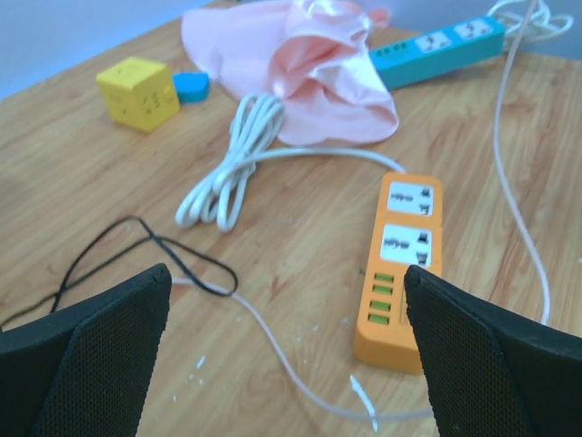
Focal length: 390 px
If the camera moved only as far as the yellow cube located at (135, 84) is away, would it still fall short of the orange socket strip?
No.
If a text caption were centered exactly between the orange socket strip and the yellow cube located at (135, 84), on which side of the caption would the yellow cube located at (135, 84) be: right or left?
Left.
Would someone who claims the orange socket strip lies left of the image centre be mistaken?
Yes.
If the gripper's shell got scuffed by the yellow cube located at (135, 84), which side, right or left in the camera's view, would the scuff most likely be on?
Left.
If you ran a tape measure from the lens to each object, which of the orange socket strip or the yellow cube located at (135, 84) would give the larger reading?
The yellow cube.
